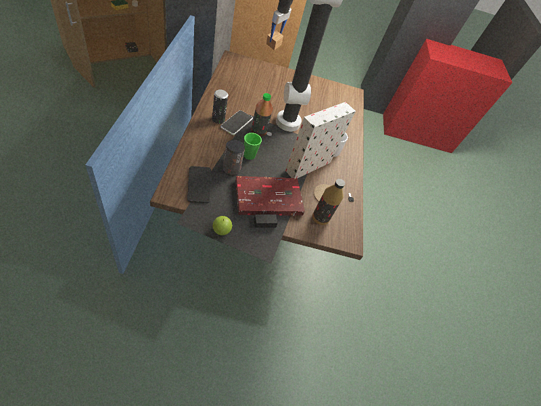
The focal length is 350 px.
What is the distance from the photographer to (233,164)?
4.078 feet

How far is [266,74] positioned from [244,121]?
0.39 meters

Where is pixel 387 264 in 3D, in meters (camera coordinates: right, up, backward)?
(0.649, -0.341, -1.961)

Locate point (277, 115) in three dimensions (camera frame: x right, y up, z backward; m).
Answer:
(0.030, 0.373, -1.501)

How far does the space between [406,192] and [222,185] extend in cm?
152.1

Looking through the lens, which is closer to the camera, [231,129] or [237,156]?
[237,156]

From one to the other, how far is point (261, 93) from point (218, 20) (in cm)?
49.1

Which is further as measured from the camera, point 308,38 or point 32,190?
point 32,190

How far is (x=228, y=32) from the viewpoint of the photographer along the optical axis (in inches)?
83.90

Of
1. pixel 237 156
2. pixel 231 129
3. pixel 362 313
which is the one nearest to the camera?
pixel 237 156

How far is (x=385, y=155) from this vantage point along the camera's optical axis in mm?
2520

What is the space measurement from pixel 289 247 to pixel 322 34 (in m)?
1.07

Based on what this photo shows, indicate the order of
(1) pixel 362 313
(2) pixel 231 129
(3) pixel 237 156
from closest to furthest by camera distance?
(3) pixel 237 156 < (2) pixel 231 129 < (1) pixel 362 313

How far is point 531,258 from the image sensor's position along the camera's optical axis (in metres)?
2.21

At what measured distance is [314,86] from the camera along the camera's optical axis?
5.712 ft

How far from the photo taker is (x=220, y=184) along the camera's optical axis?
4.125 ft

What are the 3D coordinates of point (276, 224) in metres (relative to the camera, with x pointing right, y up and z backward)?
(0.021, -0.071, -1.178)

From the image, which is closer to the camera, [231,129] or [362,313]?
[231,129]

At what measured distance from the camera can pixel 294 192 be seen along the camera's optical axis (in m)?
1.27

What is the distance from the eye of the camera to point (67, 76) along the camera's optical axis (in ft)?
7.67

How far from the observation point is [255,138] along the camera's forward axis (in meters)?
1.33

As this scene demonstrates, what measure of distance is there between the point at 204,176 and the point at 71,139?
48.56 inches

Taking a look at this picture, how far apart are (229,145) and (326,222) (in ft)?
1.41
